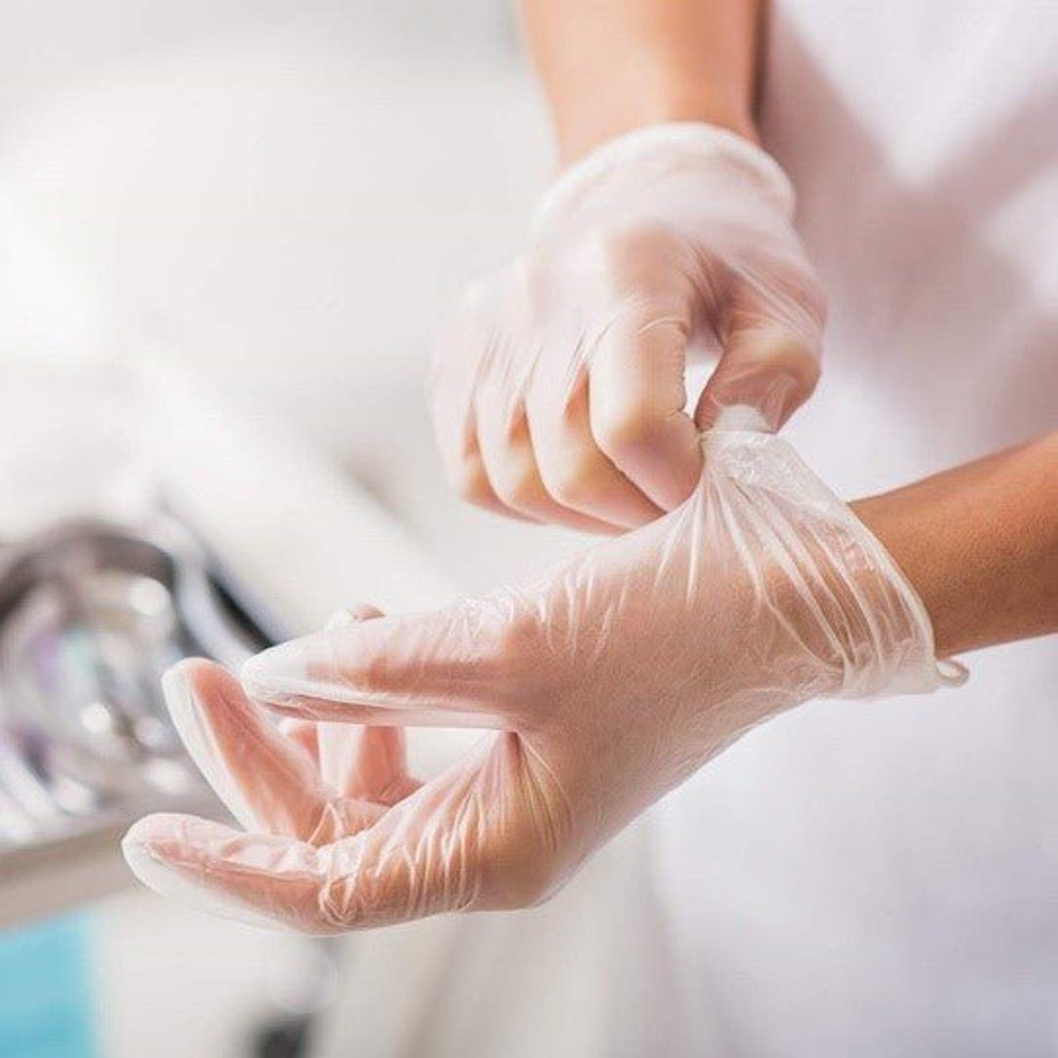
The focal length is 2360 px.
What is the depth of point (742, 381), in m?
0.651
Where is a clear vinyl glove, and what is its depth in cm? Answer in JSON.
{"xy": [547, 695], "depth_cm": 58.6}
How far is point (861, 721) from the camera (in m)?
0.772
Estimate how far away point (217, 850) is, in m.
0.585
